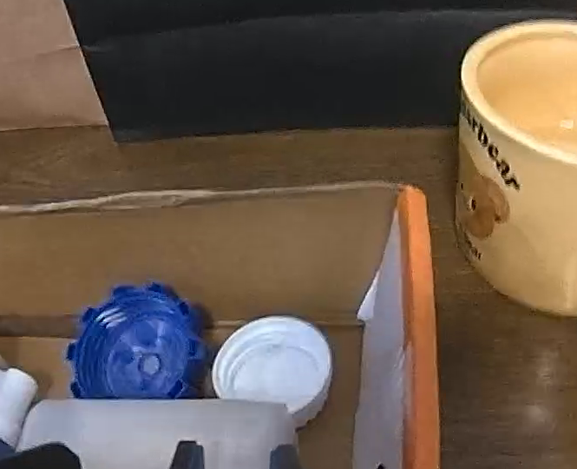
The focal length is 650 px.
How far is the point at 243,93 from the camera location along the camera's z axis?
33.6cm

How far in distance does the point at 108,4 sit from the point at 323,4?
0.108 m

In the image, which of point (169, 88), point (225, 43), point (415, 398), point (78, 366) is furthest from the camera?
point (169, 88)

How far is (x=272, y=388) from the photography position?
212 millimetres

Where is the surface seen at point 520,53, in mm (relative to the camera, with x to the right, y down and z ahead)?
(93, -74, 241)

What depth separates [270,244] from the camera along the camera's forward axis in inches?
8.57

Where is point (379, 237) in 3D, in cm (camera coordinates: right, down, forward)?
(3.0, 0.1, 21.0)

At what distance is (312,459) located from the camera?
20.8 cm

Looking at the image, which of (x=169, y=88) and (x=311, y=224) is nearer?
(x=311, y=224)

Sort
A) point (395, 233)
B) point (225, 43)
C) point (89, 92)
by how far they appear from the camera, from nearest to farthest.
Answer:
point (395, 233) < point (225, 43) < point (89, 92)

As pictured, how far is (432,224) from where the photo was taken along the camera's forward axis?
281 mm

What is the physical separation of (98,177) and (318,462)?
8.31 inches

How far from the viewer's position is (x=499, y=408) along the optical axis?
21.3 centimetres

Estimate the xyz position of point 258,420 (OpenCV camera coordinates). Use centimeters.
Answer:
(-0.7, 4.9, 16.4)

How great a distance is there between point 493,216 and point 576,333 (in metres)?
0.056

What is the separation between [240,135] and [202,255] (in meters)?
0.143

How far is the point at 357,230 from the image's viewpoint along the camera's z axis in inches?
8.25

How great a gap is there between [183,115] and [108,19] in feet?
0.224

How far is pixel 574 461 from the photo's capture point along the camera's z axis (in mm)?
194

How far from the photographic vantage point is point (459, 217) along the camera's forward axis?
0.259 m

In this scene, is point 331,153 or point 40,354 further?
point 331,153

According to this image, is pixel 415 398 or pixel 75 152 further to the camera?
pixel 75 152

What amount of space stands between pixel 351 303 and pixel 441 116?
0.454 feet
